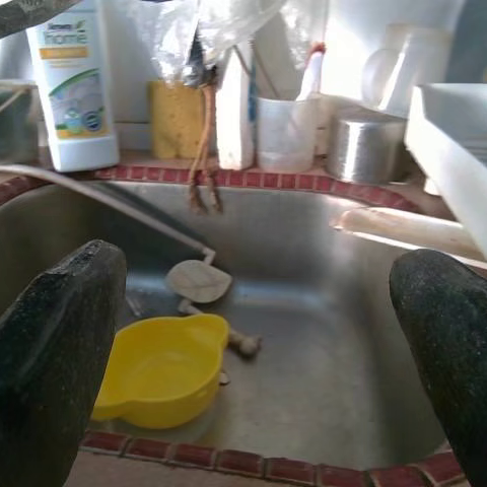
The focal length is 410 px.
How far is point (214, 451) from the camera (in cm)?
17.9
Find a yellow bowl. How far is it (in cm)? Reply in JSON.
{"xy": [160, 379], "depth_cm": 36.8}
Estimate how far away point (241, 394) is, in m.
0.398
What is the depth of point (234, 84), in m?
0.433
